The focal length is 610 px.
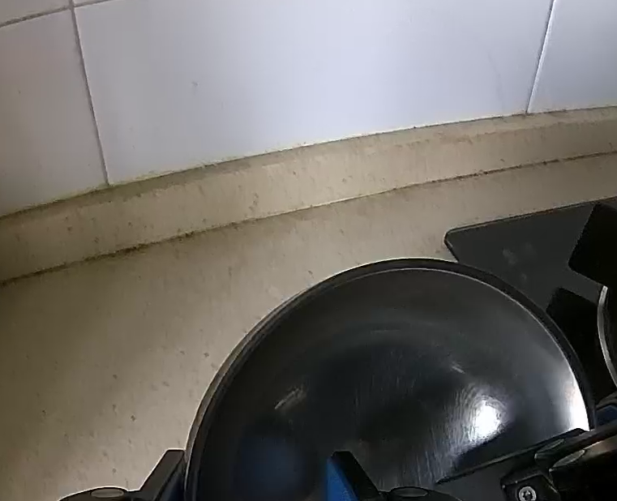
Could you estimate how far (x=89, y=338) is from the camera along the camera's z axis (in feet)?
1.081

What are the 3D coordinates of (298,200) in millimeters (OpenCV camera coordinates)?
(-6, -34, 410)

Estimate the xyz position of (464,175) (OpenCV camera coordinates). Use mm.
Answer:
(119, -59, 455)

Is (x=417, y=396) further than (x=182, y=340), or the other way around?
(x=182, y=340)

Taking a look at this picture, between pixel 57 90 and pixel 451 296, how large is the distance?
256mm

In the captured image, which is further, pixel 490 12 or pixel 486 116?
pixel 486 116

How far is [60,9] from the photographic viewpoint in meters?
0.282

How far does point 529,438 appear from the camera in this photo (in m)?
0.149

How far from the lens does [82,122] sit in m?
0.329

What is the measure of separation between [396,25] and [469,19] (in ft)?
0.182

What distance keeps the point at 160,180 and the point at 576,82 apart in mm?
335

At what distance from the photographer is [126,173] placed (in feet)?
1.190

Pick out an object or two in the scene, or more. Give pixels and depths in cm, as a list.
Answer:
- beige counter (106, 361): 31.9 cm

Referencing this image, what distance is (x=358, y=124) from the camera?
16.01 inches

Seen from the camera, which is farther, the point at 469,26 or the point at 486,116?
the point at 486,116

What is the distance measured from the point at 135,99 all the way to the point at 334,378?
9.42 inches

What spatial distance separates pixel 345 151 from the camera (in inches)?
15.87

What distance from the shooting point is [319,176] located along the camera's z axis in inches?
15.92
